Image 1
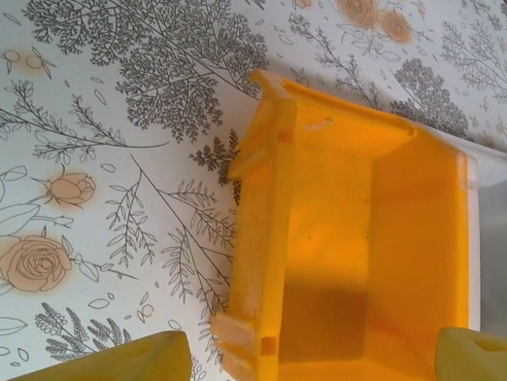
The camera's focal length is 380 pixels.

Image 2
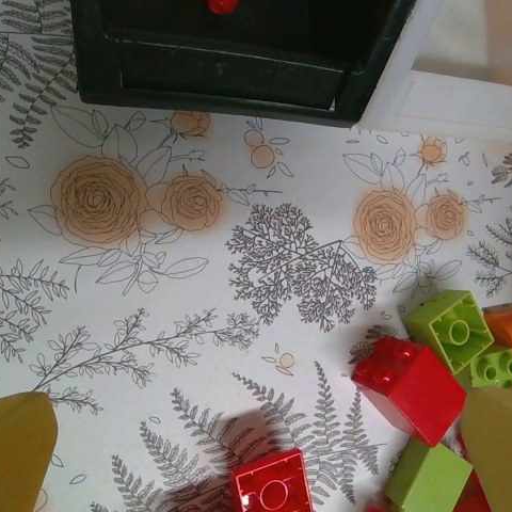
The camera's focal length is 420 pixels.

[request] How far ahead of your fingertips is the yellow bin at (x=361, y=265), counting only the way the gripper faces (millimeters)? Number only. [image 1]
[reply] 154
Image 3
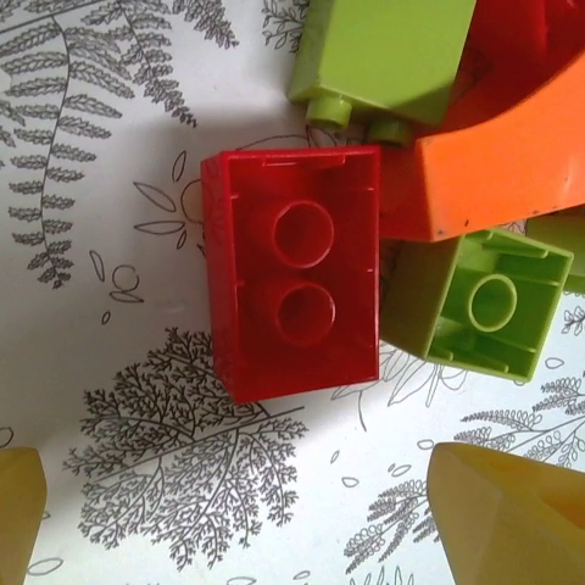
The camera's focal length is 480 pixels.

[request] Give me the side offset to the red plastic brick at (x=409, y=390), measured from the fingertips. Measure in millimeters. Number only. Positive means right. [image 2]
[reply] 70
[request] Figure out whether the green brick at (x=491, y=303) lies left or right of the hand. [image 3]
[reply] right
